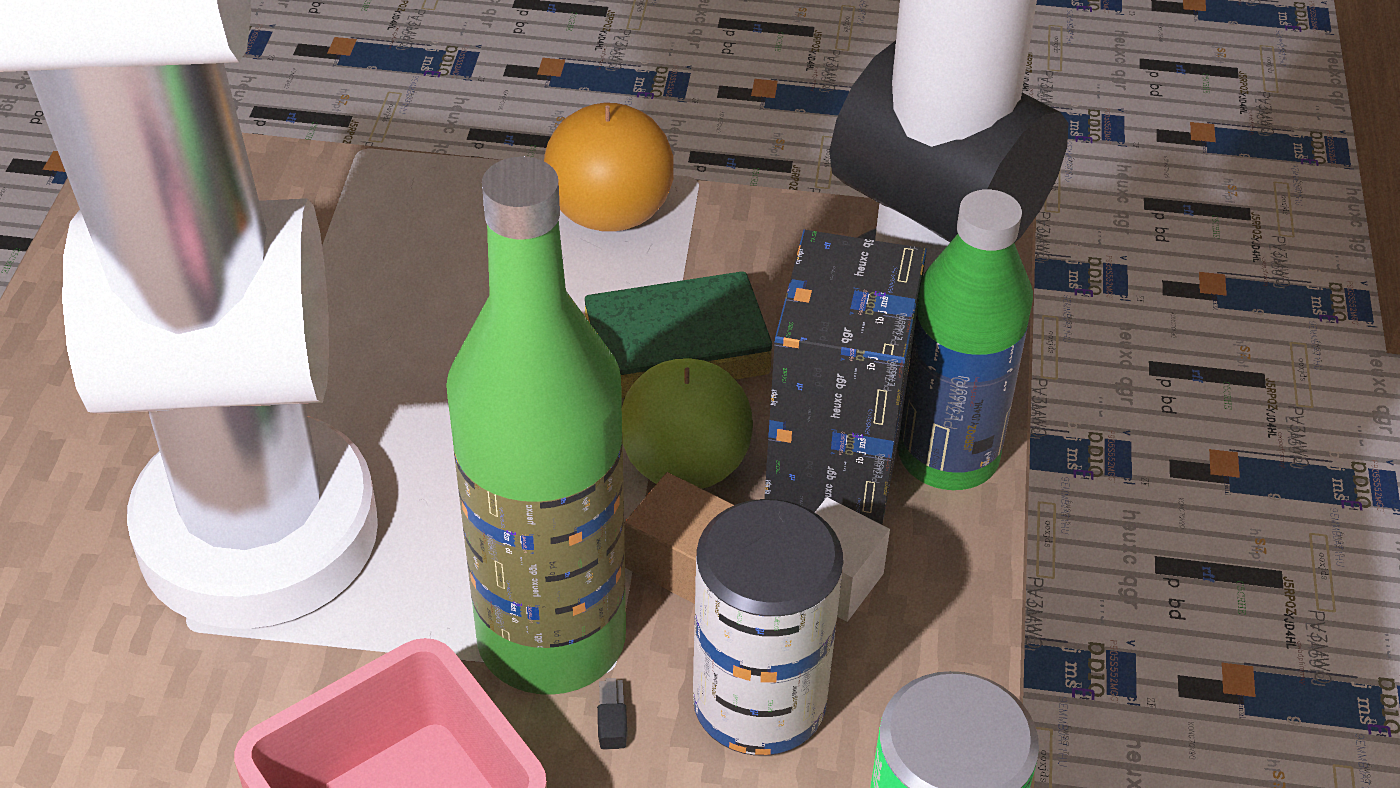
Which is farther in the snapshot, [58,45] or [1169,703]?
[1169,703]

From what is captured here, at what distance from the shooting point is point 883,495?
99.4 cm

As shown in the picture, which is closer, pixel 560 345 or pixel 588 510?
pixel 560 345

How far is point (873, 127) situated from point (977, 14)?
0.335 feet

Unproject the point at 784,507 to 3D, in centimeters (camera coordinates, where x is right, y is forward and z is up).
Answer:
(3.9, 86.7, -5.2)

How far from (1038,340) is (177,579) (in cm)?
138.0

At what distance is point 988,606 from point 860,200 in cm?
31.8

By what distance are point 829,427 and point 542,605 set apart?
18.0 cm

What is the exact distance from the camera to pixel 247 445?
2.958 ft

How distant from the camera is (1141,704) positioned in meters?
1.824

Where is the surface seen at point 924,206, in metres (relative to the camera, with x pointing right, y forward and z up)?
(0.117, 0.995, 0.098)

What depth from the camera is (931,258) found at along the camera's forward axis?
3.399ft

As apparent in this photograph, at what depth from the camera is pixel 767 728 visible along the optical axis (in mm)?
897

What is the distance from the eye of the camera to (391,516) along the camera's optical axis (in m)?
1.015

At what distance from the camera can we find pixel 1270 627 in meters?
1.889

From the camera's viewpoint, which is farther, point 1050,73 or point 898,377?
point 1050,73

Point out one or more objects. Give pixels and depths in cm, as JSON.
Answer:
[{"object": "can", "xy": [765, 625], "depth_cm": 83.6}, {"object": "sponge", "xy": [683, 326], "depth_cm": 107.9}]

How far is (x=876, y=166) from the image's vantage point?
1.003 meters
